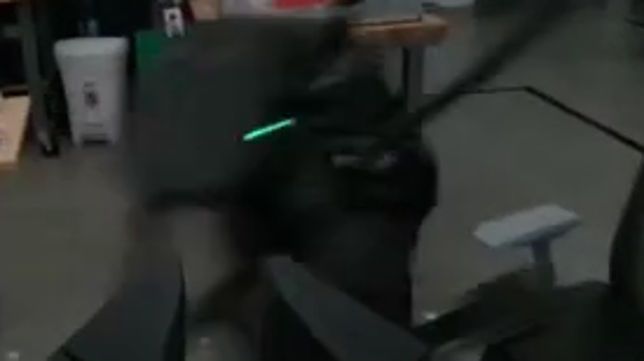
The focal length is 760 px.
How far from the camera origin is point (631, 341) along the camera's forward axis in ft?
5.797

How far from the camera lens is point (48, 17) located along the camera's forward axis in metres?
5.007

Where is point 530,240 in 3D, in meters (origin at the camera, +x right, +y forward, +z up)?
(0.464, 1.877, -0.136)

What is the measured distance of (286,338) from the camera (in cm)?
9.0

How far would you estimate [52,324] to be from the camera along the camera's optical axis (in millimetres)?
2773

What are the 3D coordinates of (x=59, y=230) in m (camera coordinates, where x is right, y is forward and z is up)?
(-1.285, 3.569, -0.250)

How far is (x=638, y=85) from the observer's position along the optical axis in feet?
18.027

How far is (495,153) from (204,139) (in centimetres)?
423.0

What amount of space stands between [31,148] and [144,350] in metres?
5.046

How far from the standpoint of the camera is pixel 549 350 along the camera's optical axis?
1.721 m

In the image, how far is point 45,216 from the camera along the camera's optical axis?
3.720 m

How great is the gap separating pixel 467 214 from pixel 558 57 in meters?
2.965

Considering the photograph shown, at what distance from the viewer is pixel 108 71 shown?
4764mm

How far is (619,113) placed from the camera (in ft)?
16.226

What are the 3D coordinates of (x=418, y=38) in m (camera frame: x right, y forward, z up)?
(0.300, 2.592, 0.466)
